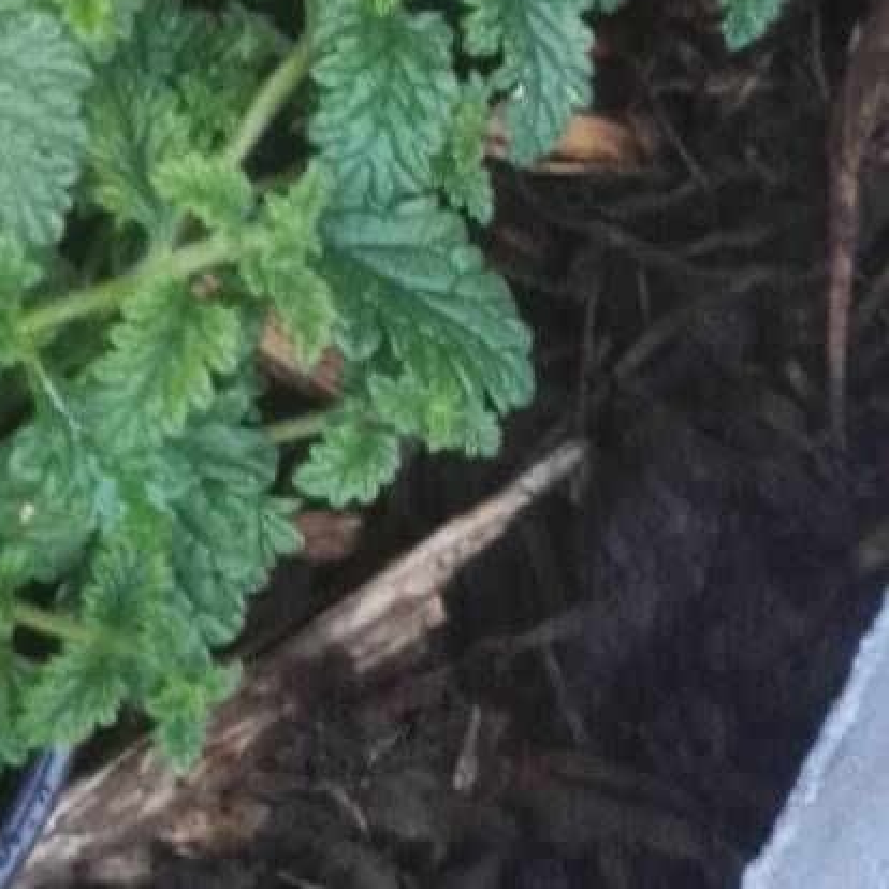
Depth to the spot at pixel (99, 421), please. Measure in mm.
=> 547
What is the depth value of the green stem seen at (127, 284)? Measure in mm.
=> 560
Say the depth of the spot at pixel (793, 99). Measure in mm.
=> 776
